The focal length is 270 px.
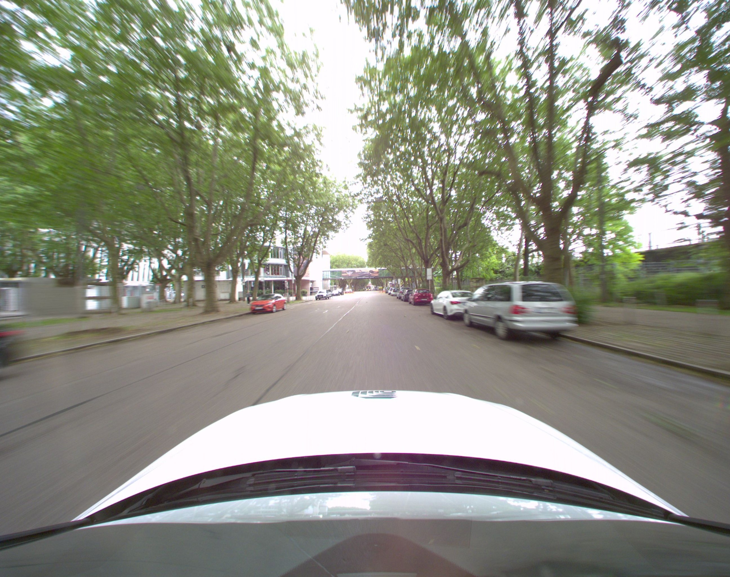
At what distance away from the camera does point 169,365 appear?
19.4 feet

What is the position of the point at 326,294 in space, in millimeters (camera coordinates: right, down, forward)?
(-7020, 1246, 44267)

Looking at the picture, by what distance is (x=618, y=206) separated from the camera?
2108 centimetres

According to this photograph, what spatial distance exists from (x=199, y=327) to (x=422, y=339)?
36.2 feet

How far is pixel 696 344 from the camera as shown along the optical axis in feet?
20.5

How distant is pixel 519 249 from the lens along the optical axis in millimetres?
27389

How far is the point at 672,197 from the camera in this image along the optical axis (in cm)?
1721

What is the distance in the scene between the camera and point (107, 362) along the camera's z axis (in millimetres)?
6515

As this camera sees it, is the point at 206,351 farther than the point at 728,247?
No

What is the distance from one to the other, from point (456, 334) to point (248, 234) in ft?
103

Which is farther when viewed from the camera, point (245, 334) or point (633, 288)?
point (633, 288)

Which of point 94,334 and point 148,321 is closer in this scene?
point 94,334

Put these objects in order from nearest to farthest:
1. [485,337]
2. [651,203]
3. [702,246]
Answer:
[485,337]
[702,246]
[651,203]

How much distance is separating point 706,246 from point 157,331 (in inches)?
1071

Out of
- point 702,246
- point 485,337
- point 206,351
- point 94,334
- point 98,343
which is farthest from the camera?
point 702,246

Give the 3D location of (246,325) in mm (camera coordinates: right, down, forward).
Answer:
(-5730, 1779, 12671)

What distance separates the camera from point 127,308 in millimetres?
27086

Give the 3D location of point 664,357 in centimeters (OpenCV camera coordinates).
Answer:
(585, 139, 543)

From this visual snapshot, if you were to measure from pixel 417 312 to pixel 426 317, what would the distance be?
3.20 m

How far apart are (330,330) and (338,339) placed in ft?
6.19

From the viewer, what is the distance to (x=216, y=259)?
18969mm

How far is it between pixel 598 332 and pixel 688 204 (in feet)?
55.2

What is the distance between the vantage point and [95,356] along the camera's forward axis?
289 inches
